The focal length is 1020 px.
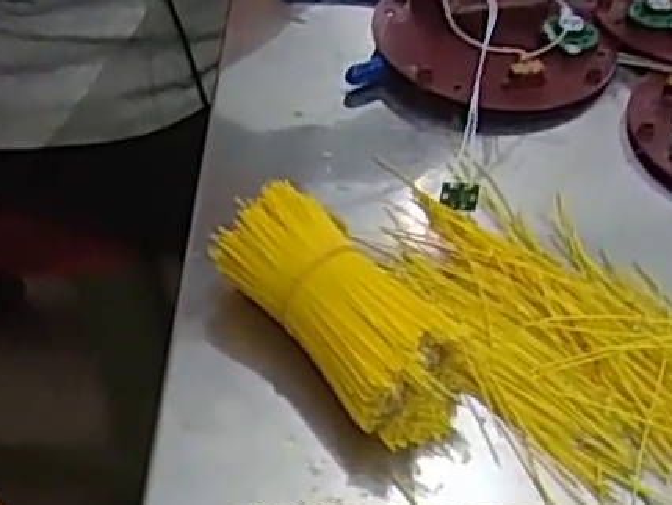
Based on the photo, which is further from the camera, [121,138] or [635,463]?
[121,138]

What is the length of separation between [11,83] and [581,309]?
503 millimetres

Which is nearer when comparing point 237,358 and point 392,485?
point 392,485

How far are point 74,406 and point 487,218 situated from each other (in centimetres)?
87.7

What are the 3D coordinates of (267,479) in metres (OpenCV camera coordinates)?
(-0.024, 0.078, 0.346)

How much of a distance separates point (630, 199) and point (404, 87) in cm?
12.2

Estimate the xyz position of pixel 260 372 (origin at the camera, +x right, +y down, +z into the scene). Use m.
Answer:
(-0.029, 0.046, 0.387)

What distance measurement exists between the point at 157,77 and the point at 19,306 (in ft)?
2.275

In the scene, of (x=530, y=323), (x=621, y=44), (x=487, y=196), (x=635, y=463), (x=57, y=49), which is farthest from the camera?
(x=57, y=49)

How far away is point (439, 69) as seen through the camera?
494mm

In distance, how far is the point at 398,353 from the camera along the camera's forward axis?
33.6 cm

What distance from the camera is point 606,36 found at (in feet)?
1.712

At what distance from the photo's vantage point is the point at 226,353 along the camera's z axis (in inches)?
15.54

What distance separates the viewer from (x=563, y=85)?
1.601 ft

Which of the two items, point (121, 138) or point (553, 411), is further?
point (121, 138)

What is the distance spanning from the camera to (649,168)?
17.91 inches

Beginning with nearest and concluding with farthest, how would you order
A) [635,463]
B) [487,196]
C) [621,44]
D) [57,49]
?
[635,463] → [487,196] → [621,44] → [57,49]

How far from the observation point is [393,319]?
0.346 meters

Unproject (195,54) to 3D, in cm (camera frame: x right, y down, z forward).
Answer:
(-10.2, -14.3, 74.5)

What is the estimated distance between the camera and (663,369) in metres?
0.363

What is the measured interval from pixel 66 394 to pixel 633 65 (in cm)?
88.6

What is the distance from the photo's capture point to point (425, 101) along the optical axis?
0.498 m

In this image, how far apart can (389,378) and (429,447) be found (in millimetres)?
38
